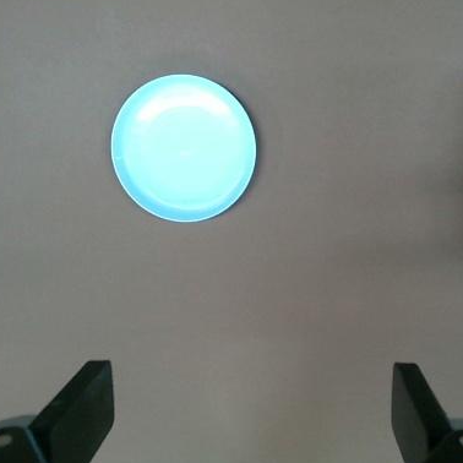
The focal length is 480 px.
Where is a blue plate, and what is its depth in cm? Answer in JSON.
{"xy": [184, 142], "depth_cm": 60.5}
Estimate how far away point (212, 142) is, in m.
0.60
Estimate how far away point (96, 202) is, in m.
0.63
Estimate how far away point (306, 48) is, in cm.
58.4
